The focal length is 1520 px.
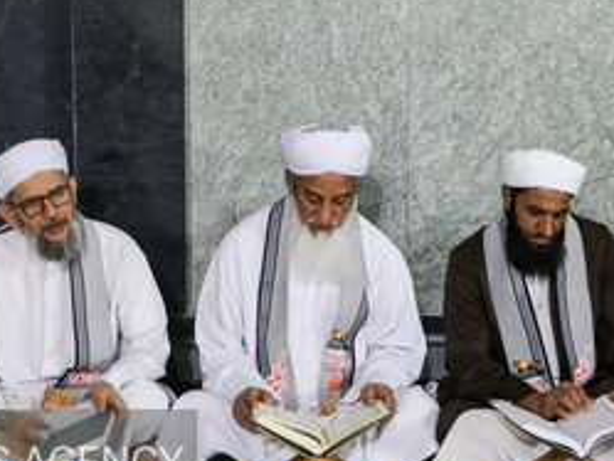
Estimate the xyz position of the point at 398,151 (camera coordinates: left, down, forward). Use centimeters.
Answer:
(-33, -28, 548)

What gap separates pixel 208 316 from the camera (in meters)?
4.71

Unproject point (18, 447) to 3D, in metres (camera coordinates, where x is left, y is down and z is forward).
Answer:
(0.78, 0.59, 4.21)

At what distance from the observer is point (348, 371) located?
473 centimetres

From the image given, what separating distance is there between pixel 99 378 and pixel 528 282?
1350mm

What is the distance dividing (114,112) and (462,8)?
1.29 metres

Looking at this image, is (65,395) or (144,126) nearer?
(65,395)

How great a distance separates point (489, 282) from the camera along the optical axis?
475cm

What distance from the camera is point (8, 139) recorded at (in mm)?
5352

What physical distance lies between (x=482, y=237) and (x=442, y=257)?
2.31ft

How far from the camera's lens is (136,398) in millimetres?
4566

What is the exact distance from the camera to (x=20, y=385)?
4.64 meters

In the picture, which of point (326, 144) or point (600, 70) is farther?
point (600, 70)

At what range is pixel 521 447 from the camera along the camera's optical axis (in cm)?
440

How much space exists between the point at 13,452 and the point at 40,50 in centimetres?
168

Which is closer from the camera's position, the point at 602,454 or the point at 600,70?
the point at 602,454

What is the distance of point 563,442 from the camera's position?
4.01 m

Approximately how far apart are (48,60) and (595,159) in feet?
6.47

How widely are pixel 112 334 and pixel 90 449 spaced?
2.01 ft

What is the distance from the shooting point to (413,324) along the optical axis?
476cm

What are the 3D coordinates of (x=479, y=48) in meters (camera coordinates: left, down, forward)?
(-0.62, -0.65, 5.41)
